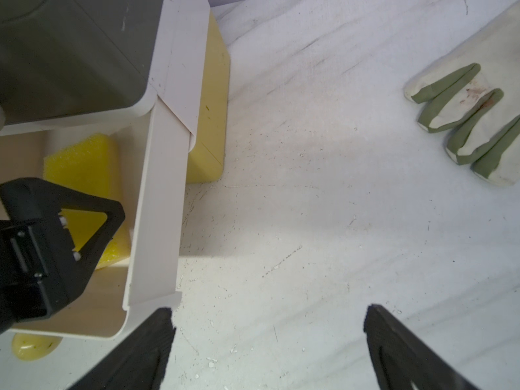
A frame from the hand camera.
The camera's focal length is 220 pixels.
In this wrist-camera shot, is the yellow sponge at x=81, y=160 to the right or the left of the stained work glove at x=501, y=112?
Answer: left
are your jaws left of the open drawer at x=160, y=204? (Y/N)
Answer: N
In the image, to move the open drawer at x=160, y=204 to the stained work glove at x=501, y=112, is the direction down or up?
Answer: up
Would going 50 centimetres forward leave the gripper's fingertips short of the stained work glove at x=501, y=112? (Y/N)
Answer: N
